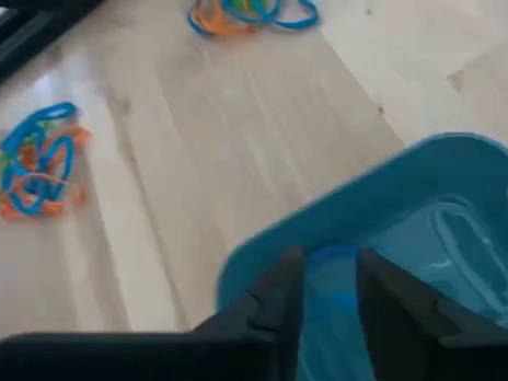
Gripper needs to go left or right to reach the blue plastic tub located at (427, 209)?
Options: left | right
Answer: right
Depth reading at the blue plastic tub?
Options: 0.207 m | 0.092 m | 0.138 m | 0.062 m
Answer: 0.207 m
